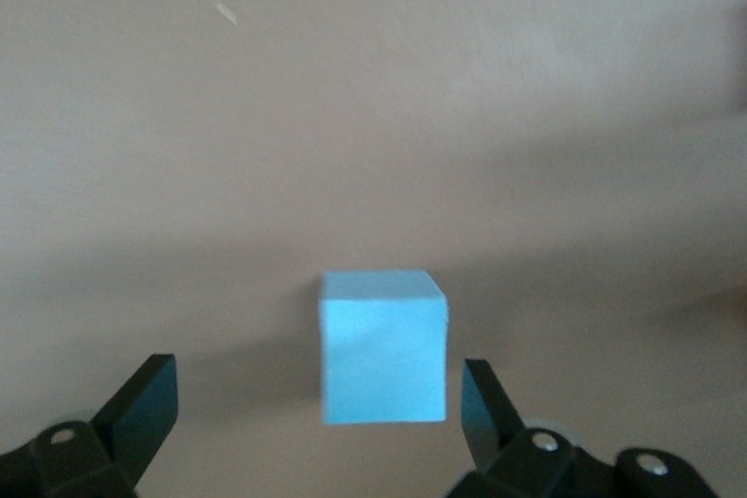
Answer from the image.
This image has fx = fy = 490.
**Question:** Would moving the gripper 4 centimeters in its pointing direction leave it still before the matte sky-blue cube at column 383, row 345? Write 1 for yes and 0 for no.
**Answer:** 1

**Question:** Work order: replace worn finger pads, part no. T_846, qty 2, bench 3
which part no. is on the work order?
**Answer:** T_846

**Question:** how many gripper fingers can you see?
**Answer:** Two

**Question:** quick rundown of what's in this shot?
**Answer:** A light blue cube sits on a plain greyish-beige surface between the open black fingers of a gripper.

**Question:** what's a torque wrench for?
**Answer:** It tightens a bolt or nut to a set torque so it isn't left too loose or overtightened.

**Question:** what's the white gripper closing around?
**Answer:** The gripper is black, not white, and its open fingers are on either side of a light blue cube.

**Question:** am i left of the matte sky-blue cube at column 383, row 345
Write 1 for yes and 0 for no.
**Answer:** 1

